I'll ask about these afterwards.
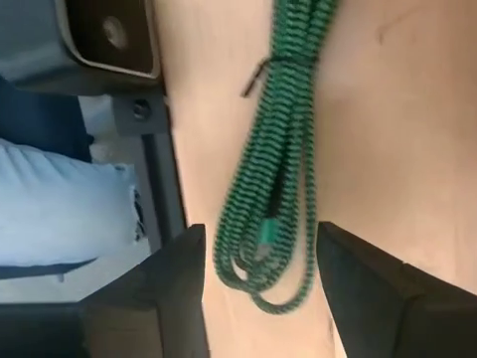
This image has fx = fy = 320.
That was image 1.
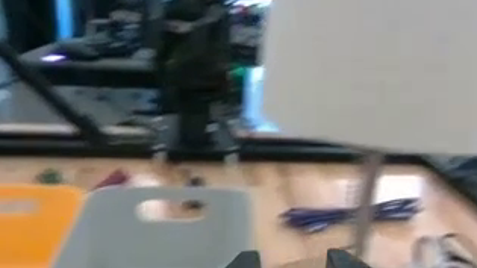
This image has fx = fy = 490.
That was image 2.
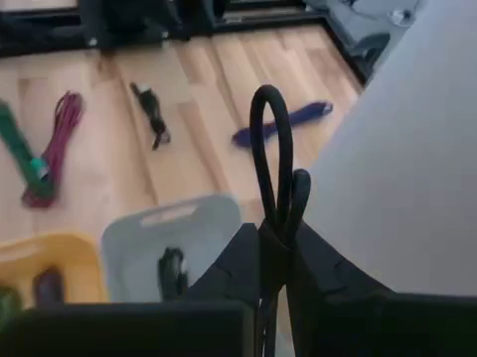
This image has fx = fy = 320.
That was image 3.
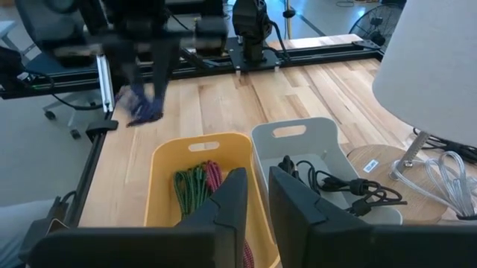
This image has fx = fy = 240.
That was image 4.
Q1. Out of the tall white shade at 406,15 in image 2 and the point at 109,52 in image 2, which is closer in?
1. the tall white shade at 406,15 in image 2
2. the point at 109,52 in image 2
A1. 1.

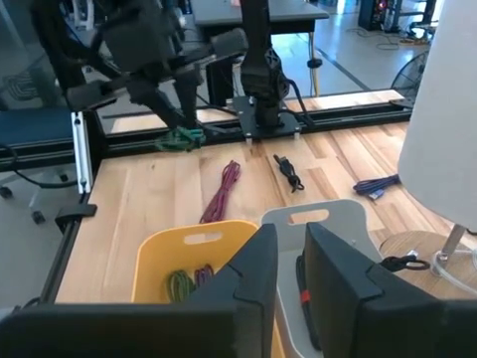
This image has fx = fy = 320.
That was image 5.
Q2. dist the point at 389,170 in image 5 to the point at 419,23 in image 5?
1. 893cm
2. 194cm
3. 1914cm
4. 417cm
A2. 4.

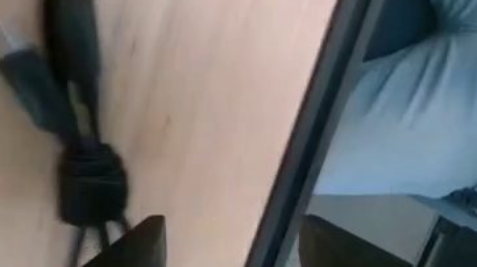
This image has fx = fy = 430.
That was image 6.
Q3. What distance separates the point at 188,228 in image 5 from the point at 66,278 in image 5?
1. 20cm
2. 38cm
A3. 1.

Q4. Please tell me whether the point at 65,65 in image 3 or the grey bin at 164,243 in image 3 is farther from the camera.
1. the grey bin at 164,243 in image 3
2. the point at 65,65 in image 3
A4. 2.

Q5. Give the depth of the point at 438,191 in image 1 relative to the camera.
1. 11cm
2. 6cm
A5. 1.

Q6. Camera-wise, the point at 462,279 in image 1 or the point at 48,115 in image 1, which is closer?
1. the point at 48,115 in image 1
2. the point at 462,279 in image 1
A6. 2.

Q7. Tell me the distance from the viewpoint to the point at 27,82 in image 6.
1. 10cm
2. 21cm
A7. 1.

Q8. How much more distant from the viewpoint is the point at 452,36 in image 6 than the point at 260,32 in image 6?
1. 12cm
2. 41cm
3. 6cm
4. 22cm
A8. 2.

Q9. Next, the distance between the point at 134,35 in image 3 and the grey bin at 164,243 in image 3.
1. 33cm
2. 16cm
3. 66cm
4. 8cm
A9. 1.

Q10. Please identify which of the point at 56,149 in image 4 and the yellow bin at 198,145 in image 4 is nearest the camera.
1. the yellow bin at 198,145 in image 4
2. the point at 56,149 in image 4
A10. 1.

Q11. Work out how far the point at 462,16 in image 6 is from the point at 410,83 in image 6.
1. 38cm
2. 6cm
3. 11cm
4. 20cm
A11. 3.

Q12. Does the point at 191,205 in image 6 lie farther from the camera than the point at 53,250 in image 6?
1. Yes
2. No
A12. 1.

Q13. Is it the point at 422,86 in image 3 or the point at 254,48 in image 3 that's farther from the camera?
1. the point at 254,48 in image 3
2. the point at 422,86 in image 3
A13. 1.

